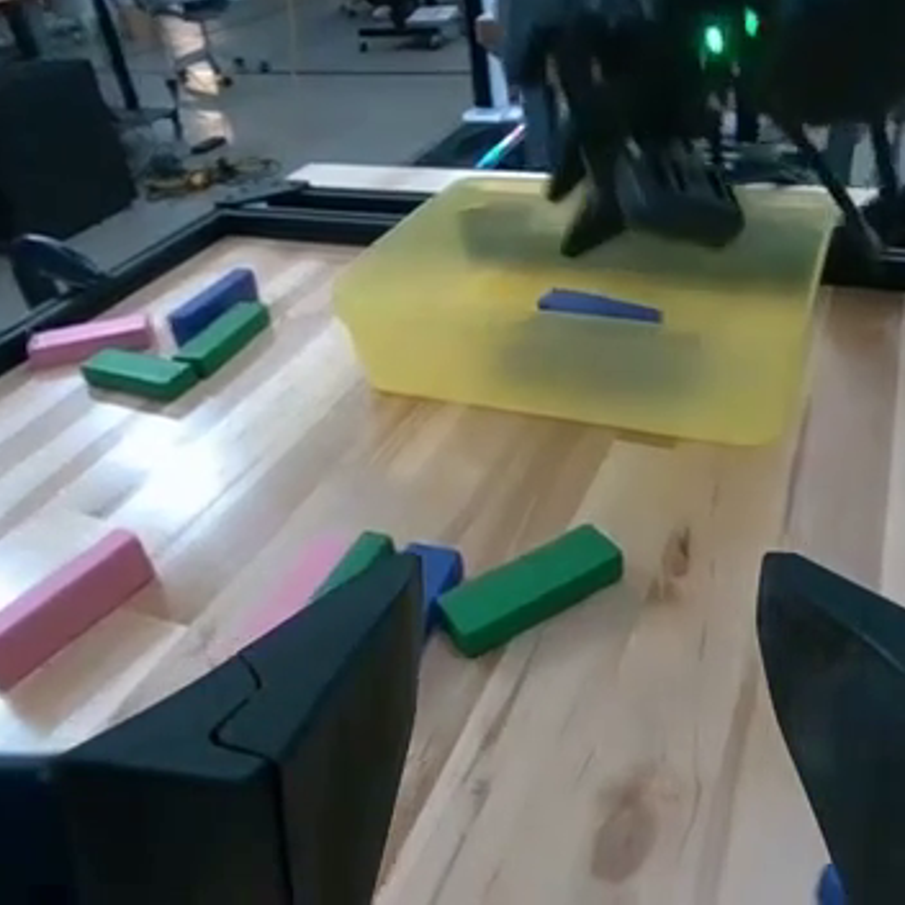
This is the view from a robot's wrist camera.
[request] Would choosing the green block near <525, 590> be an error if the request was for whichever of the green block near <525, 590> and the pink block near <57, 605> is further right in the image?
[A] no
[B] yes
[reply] A
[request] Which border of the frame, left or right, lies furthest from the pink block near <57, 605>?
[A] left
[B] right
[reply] B
